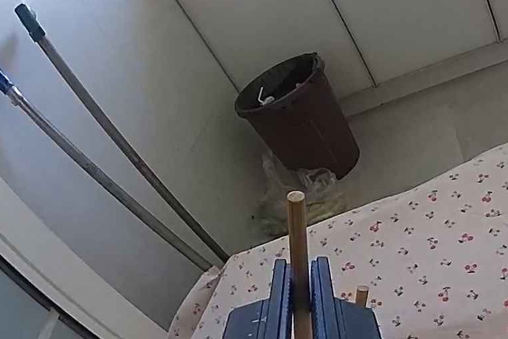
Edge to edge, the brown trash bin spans 8.3 in.
